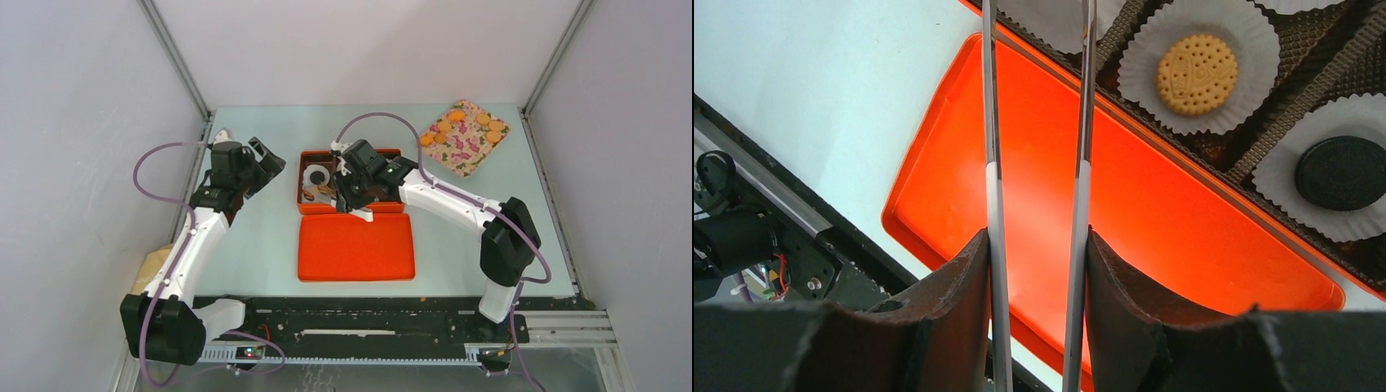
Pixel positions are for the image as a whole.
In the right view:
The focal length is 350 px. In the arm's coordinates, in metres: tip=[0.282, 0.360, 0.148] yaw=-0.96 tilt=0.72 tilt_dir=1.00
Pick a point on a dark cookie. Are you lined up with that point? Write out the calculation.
Dark cookie: at (1340, 171)
Where the gripper would land if it went straight down: (1093, 179)
Gap right in the image ~ 0.153 m
Gap up in the image ~ 0.016 m
Image right, in the arm's axes = (cos(yaw), sin(yaw)) = (cos(-0.96), sin(-0.96)) = (0.574, -0.819)
Image up, in the arm's axes = (-sin(yaw), cos(yaw)) = (0.819, 0.574)
Move = gap right * image right + gap up * image up = 0.153 * (0.574, -0.819) + 0.016 * (0.819, 0.574) = (0.101, -0.116) m
New position = tip + move = (0.282, 0.360) + (0.101, -0.116) = (0.383, 0.244) m
Length of the move = sqrt(0.101**2 + (-0.116)**2) = 0.154 m
Lined up (within 0.02 m)? 0.154 >= 0.02, so no
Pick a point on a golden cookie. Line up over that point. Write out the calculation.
Golden cookie: at (1197, 73)
Where the gripper would land if it went straight down: (1093, 179)
Gap right in the image ~ 0.067 m
Gap up in the image ~ 0.074 m
Image right, in the arm's axes = (cos(yaw), sin(yaw)) = (cos(-0.96), sin(-0.96)) = (0.574, -0.819)
Image up, in the arm's axes = (-sin(yaw), cos(yaw)) = (0.819, 0.574)
Move = gap right * image right + gap up * image up = 0.067 * (0.574, -0.819) + 0.074 * (0.819, 0.574) = (0.099, -0.012) m
New position = tip + move = (0.282, 0.360) + (0.099, -0.012) = (0.381, 0.348) m
Length of the move = sqrt(0.099**2 + (-0.012)**2) = 0.100 m
Lined up before the move (within 0.02 m)? 0.100 >= 0.02, so no
